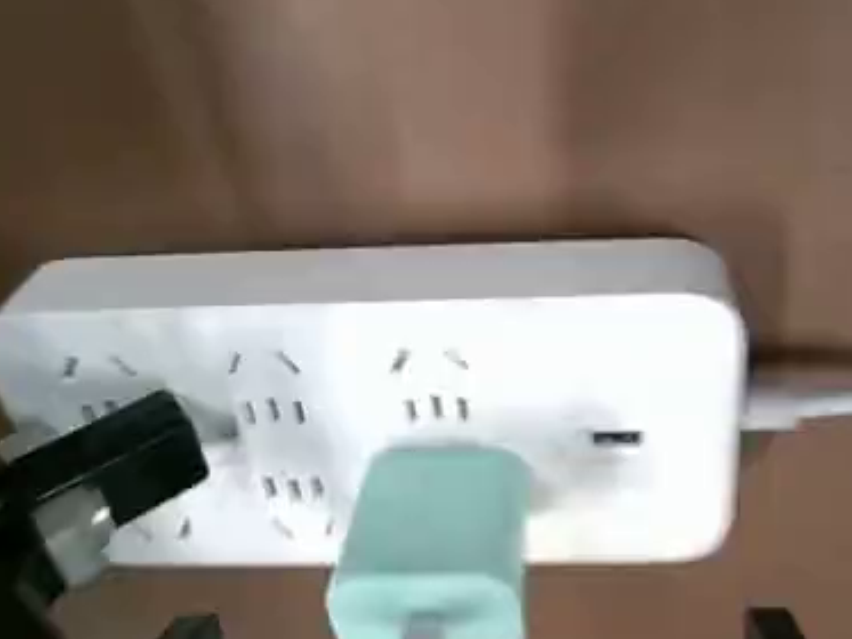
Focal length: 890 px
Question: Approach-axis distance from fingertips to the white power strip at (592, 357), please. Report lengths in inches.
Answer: 2.1 inches

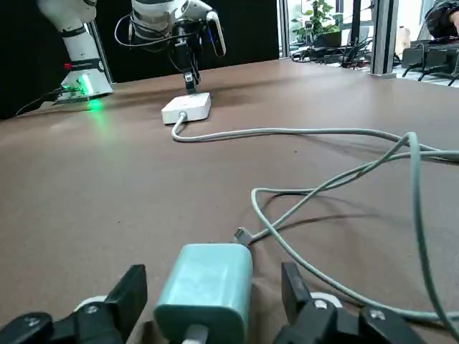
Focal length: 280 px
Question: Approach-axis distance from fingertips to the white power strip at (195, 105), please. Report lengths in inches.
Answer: 15.7 inches

